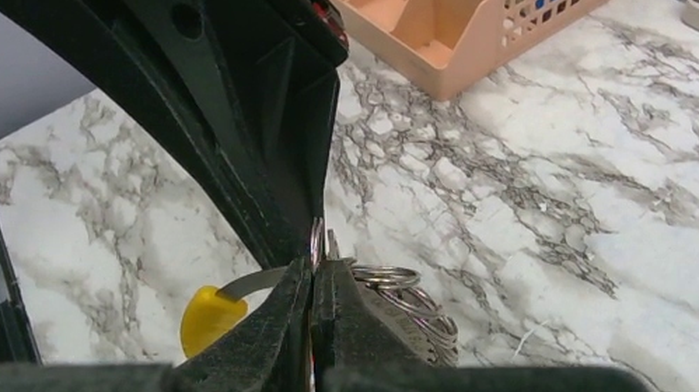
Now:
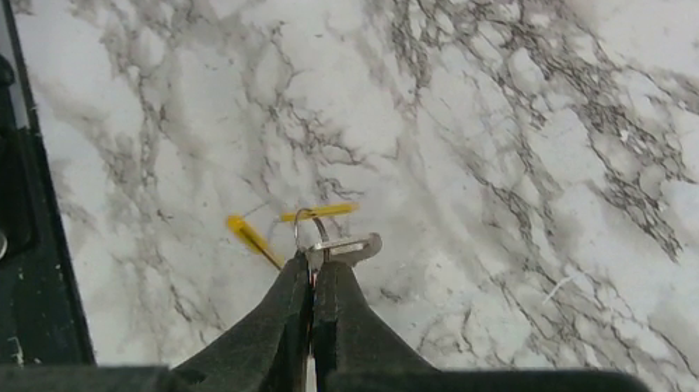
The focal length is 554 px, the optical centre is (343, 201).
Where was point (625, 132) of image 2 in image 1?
[543, 204]
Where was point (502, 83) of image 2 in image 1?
[433, 186]
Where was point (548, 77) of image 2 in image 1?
[469, 175]
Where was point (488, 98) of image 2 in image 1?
[424, 200]
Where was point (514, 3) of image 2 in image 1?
[429, 126]
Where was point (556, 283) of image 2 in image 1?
[521, 338]
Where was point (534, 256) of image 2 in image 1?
[495, 319]
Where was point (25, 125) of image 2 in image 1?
[7, 299]
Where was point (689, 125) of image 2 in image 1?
[592, 189]
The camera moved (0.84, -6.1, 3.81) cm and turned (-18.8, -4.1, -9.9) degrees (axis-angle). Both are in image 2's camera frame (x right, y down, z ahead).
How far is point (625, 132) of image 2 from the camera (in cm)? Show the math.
Match in image 1: (543, 204)
Lens distortion: small
Without the rotation = (543, 204) rotated by (18.8, 4.1, 9.9) degrees = (612, 56)
Shift in y = 56 - 132 = -76 px
Pixels from centre = 56 - 201 = -145 px
Depth = (focal length * move down - pixels from centre * move ahead) / shift = (554 * (-6.1) - (-145) * 3.81) / (-76) = (-3379.4 - (-552.45)) / (-76) = -2826.95 / (-76) = 37.2 cm
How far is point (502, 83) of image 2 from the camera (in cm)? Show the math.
Match in image 1: (433, 186)
Lens distortion: small
Without the rotation = (433, 186) rotated by (18.8, 4.1, 9.9) degrees = (499, 16)
Shift in y = 16 - 83 = -67 px
Pixels from centre = 16 - 201 = -185 px
Depth = (focal length * move down - pixels from centre * move ahead) / shift = (554 * (-6.1) - (-185) * 3.81) / (-67) = (-3379.4 - (-704.85)) / (-67) = -2674.55 / (-67) = 39.9 cm
